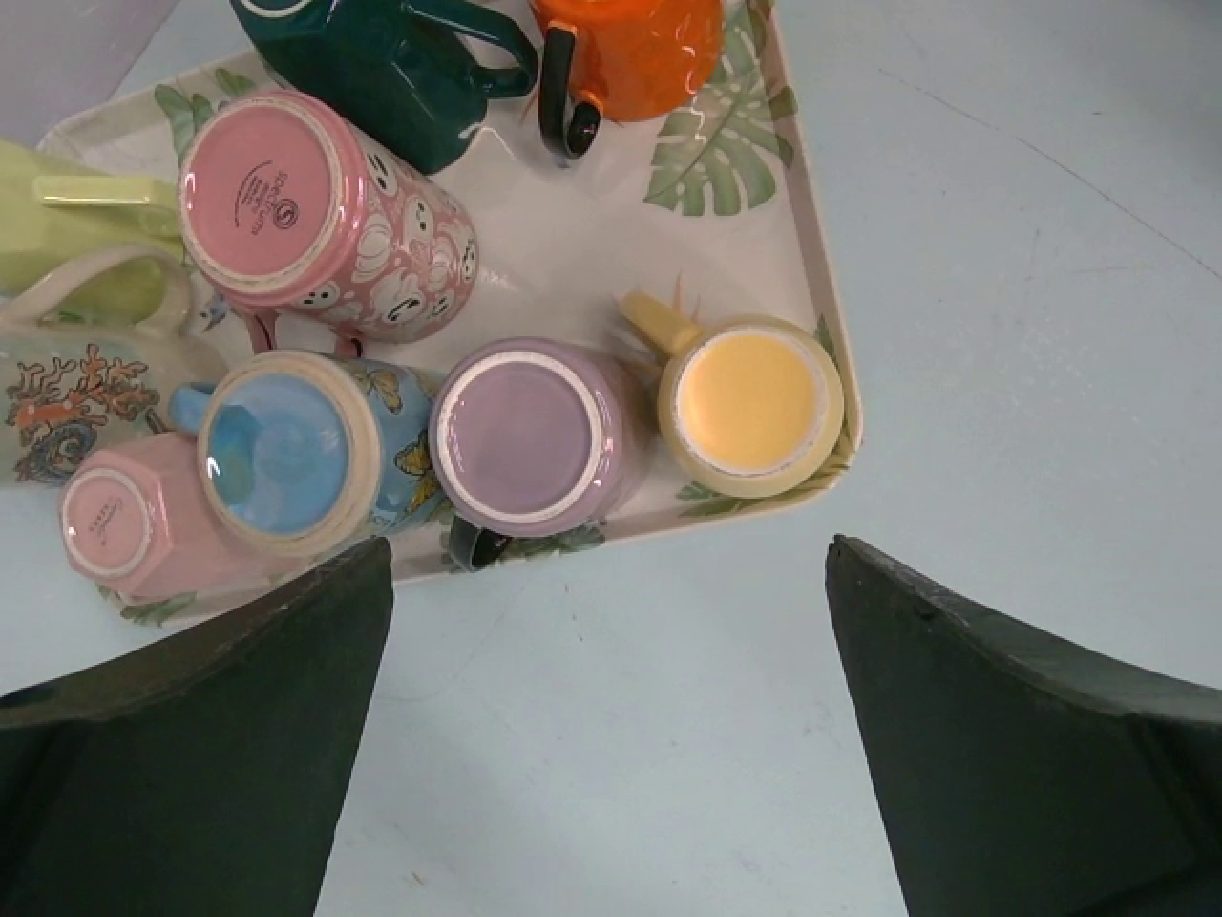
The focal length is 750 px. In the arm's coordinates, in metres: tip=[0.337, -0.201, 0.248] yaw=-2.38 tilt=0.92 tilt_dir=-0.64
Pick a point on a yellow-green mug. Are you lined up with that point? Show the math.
Yellow-green mug: at (753, 392)
Spot straight below the gripper: (716, 508)
Error right in the image ≈ 0.023 m
Error up in the image ≈ 0.046 m
Image right, in the arm's axes = (cos(yaw), sin(yaw)) = (cos(-2.38), sin(-2.38)) = (-0.724, -0.690)
Image up, in the arm's axes = (-sin(yaw), cos(yaw)) = (0.690, -0.724)
Move = error right · image right + error up · image up = 0.023 · (-0.724, -0.690) + 0.046 · (0.690, -0.724) = (0.015, -0.049) m
Goal = tip + move = (0.337, -0.201) + (0.015, -0.049) = (0.352, -0.250) m
Length of the move = √(0.015² + (-0.049)²) = 0.051 m
Lined up (within 0.02 m)? 0.051 ≥ 0.02, so no
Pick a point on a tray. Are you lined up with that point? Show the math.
Tray: at (690, 209)
Spot straight below the gripper: (716, 508)
Error right in the image ≈ -0.011 m
Error up in the image ≈ 0.150 m
Image right, in the arm's axes = (cos(yaw), sin(yaw)) = (cos(-2.38), sin(-2.38)) = (-0.724, -0.690)
Image up, in the arm's axes = (-sin(yaw), cos(yaw)) = (0.690, -0.724)
Move = error right · image right + error up · image up = -0.011 · (-0.724, -0.690) + 0.150 · (0.690, -0.724) = (0.111, -0.101) m
Goal = tip + move = (0.337, -0.201) + (0.111, -0.101) = (0.448, -0.302) m
Length of the move = √(0.111² + (-0.101)²) = 0.150 m
Lined up (within 0.02 m)? 0.150 ≥ 0.02, so no
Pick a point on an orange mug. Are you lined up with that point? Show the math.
Orange mug: at (631, 58)
Spot straight below the gripper: (716, 508)
Error right in the image ≈ -0.030 m
Error up in the image ≈ 0.199 m
Image right, in the arm's axes = (cos(yaw), sin(yaw)) = (cos(-2.38), sin(-2.38)) = (-0.724, -0.690)
Image up, in the arm's axes = (-sin(yaw), cos(yaw)) = (0.690, -0.724)
Move = error right · image right + error up · image up = -0.030 · (-0.724, -0.690) + 0.199 · (0.690, -0.724) = (0.159, -0.123) m
Goal = tip + move = (0.337, -0.201) + (0.159, -0.123) = (0.496, -0.324) m
Length of the move = √(0.159² + (-0.123)²) = 0.201 m
Lined up (within 0.02 m)? 0.201 ≥ 0.02, so no
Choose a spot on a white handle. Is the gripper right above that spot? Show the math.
White handle: at (44, 297)
Spot straight below the gripper: (716, 508)
Error right in the image ≈ -0.302 m
Error up in the image ≈ 0.102 m
Image right, in the arm's axes = (cos(yaw), sin(yaw)) = (cos(-2.38), sin(-2.38)) = (-0.724, -0.690)
Image up, in the arm's axes = (-sin(yaw), cos(yaw)) = (0.690, -0.724)
Move = error right · image right + error up · image up = -0.302 · (-0.724, -0.690) + 0.102 · (0.690, -0.724) = (0.289, 0.135) m
Goal = tip + move = (0.337, -0.201) + (0.289, 0.135) = (0.626, -0.066) m
Length of the move = √(0.289² + 0.135²) = 0.319 m
Lined up (within 0.02 m)? 0.319 ≥ 0.02, so no
